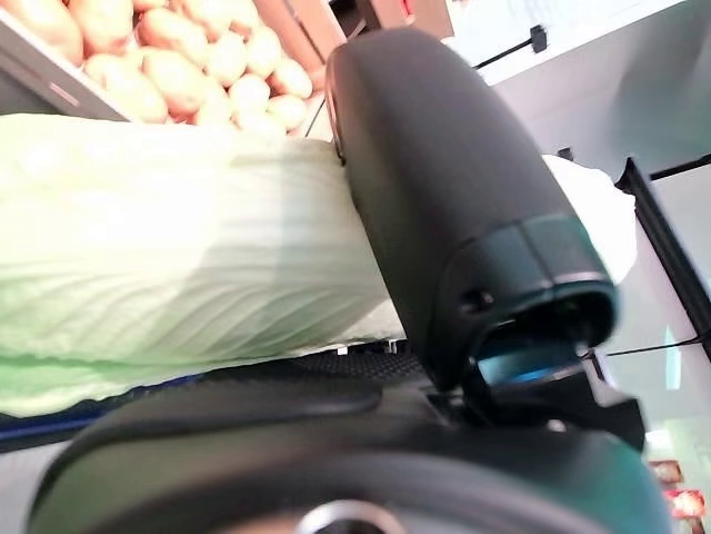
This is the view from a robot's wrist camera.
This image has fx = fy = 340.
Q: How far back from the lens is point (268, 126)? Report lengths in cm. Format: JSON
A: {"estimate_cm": 54.5}
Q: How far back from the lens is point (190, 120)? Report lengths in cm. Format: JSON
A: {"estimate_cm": 45.5}
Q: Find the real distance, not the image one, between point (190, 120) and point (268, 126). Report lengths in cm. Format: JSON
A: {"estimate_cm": 12.5}
